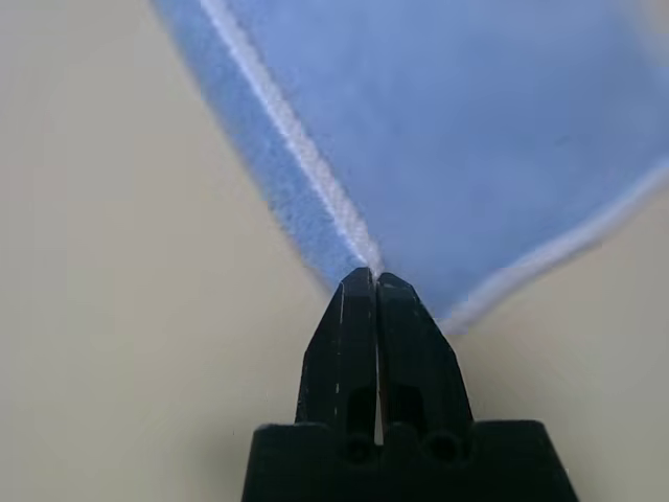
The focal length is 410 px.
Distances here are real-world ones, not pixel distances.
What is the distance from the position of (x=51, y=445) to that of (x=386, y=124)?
14.1cm

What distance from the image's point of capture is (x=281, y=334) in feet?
0.439

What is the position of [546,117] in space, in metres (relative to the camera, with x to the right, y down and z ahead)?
(0.091, -0.055, 0.170)

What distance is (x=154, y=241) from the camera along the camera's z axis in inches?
5.28

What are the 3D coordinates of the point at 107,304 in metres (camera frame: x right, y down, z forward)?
(-0.068, 0.017, 0.127)

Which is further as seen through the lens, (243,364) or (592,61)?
(592,61)

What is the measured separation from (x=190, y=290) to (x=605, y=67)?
19.5cm

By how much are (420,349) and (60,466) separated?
0.347 feet

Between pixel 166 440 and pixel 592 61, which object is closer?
pixel 166 440

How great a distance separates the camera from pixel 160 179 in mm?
140

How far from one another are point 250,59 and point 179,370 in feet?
0.343

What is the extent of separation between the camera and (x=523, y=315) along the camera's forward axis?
15.1cm

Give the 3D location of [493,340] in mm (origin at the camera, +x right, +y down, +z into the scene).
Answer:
(59, 32, 146)

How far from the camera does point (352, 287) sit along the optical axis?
0.362ft

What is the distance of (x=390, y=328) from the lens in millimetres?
92

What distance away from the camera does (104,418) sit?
119 millimetres

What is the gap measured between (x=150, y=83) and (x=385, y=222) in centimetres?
9.8

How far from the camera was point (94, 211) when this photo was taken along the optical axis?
0.133 metres

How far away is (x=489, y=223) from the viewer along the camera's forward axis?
0.509ft

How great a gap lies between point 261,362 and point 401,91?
104mm
